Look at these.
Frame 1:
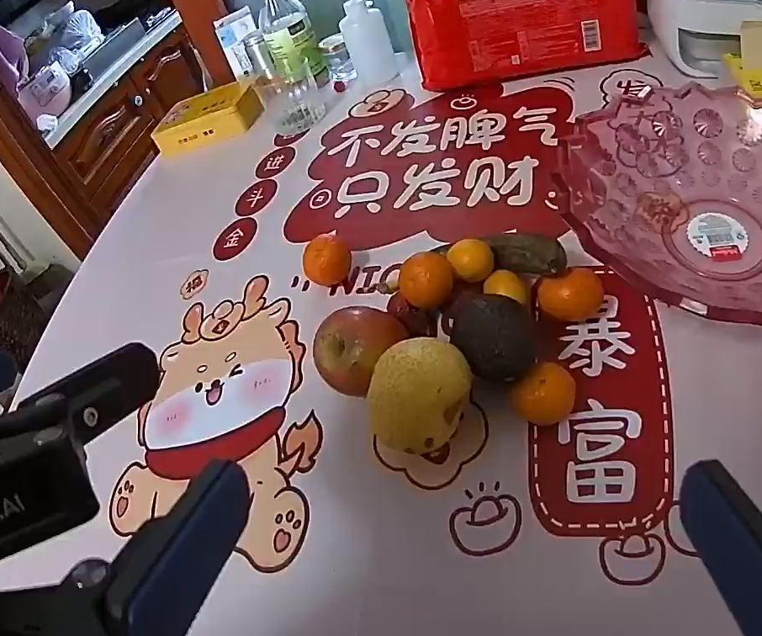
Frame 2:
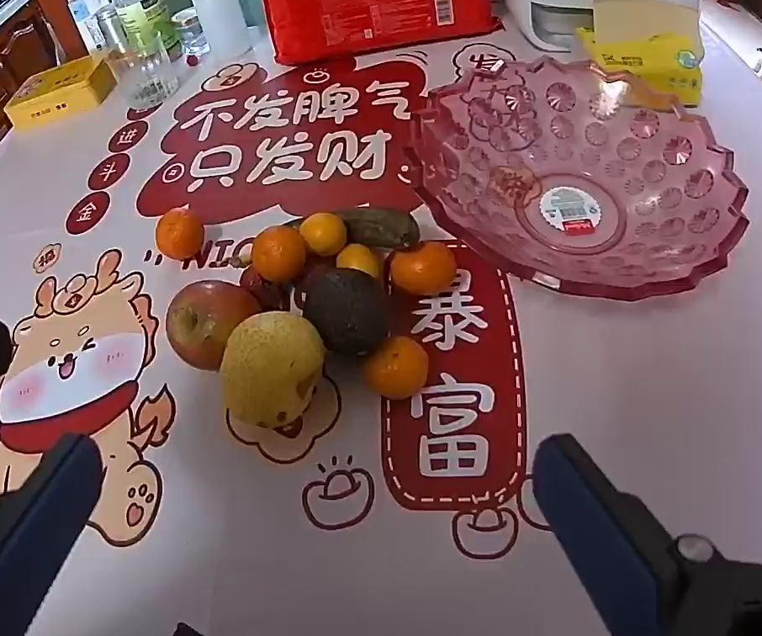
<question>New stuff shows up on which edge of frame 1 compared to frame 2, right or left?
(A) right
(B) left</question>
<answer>(B)</answer>
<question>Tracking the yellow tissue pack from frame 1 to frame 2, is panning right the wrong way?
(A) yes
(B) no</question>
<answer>(A)</answer>
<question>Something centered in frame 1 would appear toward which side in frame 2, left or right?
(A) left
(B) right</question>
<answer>(A)</answer>
